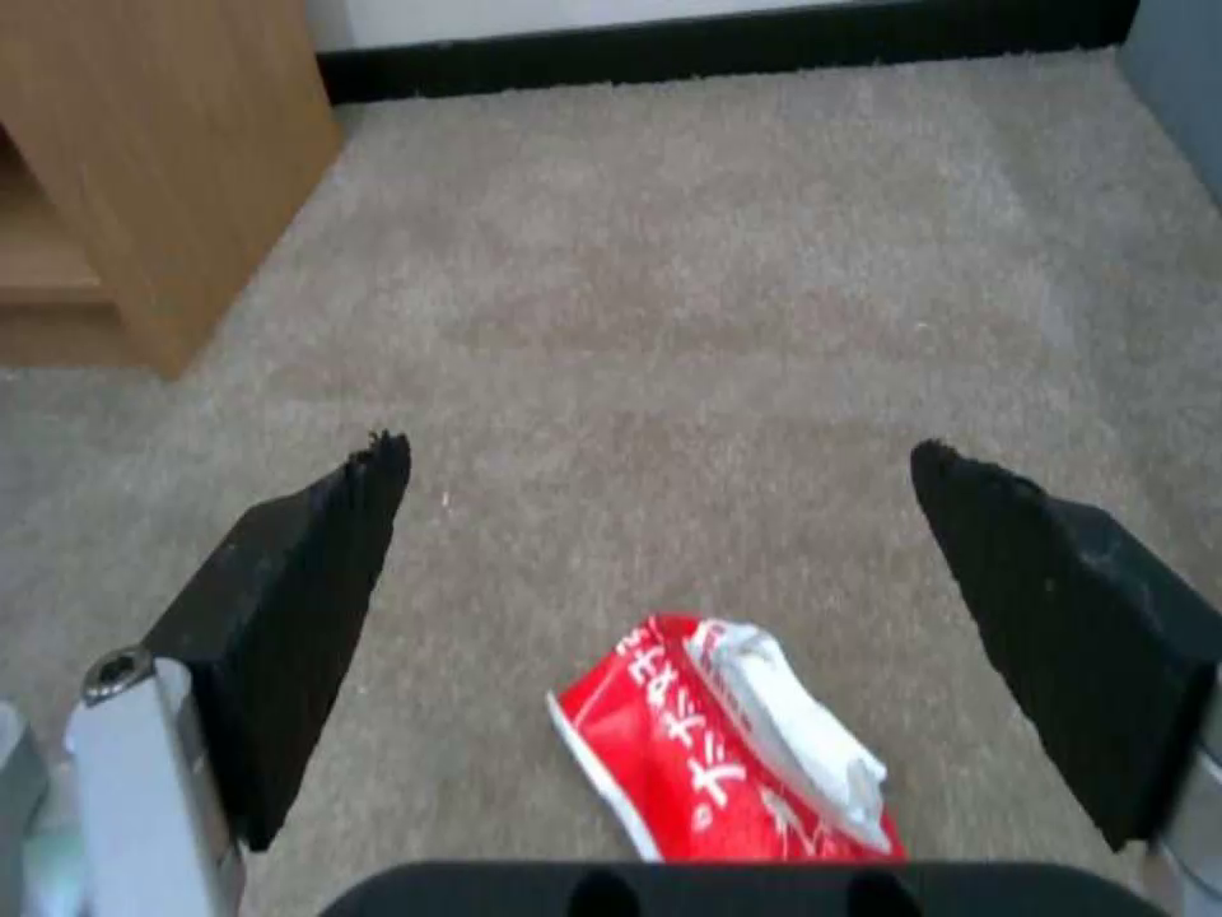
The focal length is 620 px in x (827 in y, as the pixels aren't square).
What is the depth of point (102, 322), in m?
0.51
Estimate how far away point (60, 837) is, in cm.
6.3
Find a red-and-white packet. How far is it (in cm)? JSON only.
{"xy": [694, 730], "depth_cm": 28.8}
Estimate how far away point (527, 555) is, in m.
0.37
